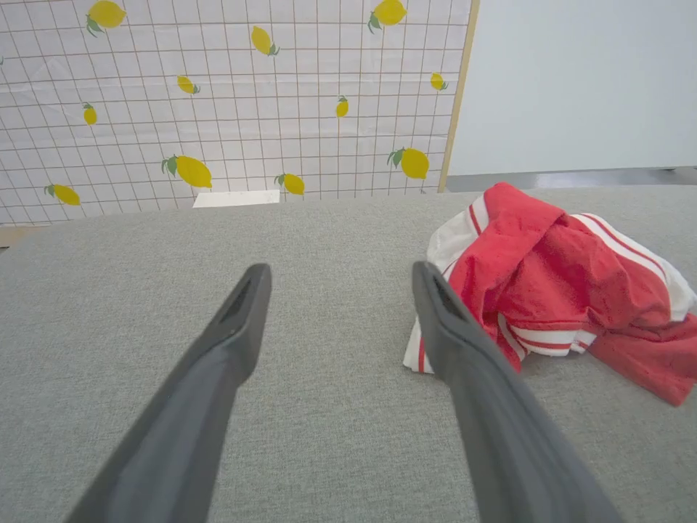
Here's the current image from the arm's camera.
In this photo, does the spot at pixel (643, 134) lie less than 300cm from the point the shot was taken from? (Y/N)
Y
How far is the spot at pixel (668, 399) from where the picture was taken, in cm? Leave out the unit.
24.2
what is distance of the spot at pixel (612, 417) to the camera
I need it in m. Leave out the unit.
0.234
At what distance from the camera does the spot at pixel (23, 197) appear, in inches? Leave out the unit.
34.5
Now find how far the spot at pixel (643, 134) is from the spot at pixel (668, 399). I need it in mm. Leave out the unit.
1443
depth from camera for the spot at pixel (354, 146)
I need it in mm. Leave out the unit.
935
